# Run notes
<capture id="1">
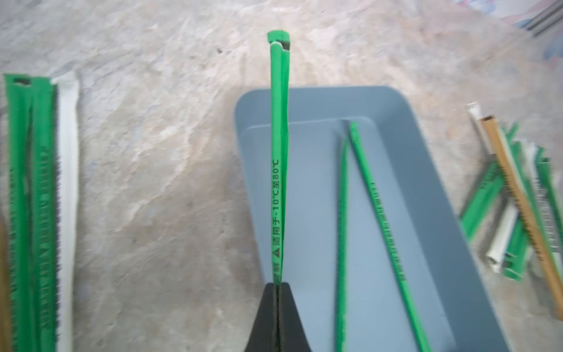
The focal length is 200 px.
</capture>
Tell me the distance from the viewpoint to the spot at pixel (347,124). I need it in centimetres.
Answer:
22 centimeters.
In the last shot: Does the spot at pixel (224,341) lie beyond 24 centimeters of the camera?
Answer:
Nope.
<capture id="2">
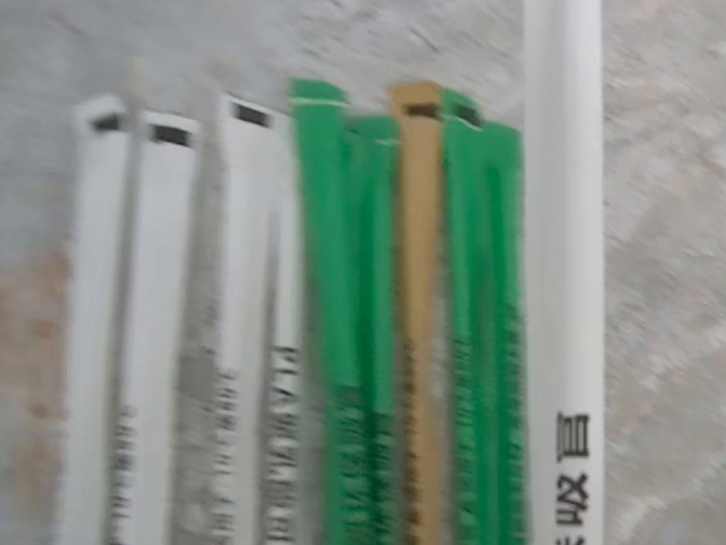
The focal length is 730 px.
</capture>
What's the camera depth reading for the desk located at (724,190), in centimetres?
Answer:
23 centimeters.
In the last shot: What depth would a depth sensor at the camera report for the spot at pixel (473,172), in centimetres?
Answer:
22 centimeters.
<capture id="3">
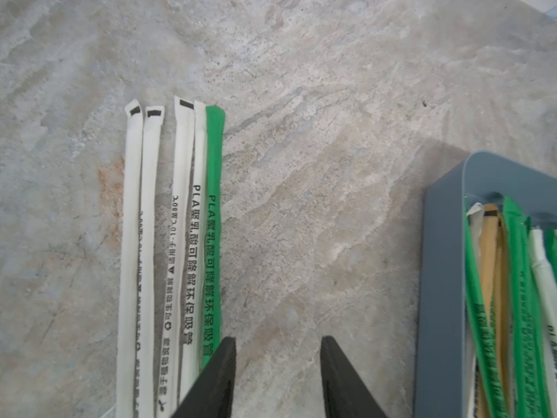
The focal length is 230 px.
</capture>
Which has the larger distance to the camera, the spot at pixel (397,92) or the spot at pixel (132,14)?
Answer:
The spot at pixel (397,92).
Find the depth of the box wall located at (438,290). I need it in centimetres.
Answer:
15 centimeters.
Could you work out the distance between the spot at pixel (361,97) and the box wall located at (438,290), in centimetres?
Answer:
16 centimeters.
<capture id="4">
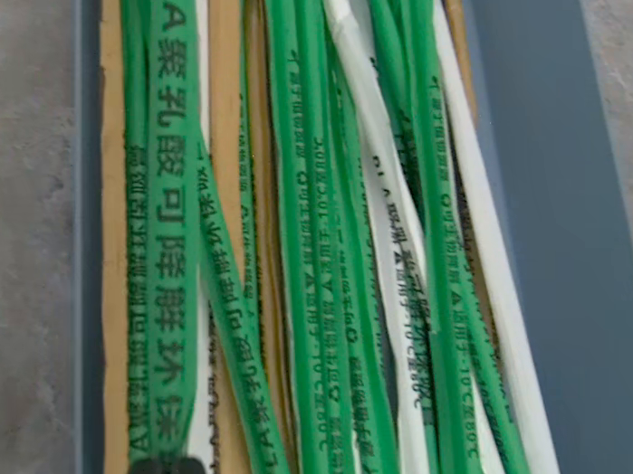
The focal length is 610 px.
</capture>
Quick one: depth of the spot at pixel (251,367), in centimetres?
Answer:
17 centimeters.
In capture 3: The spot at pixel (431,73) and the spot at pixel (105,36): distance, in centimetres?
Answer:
29 centimeters.
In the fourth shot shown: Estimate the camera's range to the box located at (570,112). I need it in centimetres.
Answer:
24 centimeters.
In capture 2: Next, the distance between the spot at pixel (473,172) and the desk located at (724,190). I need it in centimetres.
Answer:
9 centimeters.
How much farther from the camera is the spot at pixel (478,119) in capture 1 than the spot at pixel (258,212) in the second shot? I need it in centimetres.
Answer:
9 centimeters.
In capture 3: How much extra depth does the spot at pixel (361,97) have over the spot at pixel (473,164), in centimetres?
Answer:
4 centimeters.
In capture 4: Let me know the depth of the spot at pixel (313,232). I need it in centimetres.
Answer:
19 centimeters.
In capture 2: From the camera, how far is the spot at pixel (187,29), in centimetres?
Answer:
23 centimeters.
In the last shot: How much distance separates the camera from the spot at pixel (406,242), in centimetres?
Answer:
22 centimeters.
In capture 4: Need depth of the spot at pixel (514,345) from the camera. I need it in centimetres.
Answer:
23 centimeters.
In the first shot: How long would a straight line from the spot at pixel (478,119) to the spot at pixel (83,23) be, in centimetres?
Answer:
49 centimeters.
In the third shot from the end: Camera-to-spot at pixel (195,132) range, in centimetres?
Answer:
22 centimeters.
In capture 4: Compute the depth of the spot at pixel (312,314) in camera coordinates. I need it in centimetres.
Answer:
19 centimeters.
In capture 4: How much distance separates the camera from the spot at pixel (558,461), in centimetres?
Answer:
25 centimeters.
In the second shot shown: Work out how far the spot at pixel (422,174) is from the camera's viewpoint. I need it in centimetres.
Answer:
21 centimeters.
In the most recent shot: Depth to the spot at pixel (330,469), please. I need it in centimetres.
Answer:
19 centimeters.
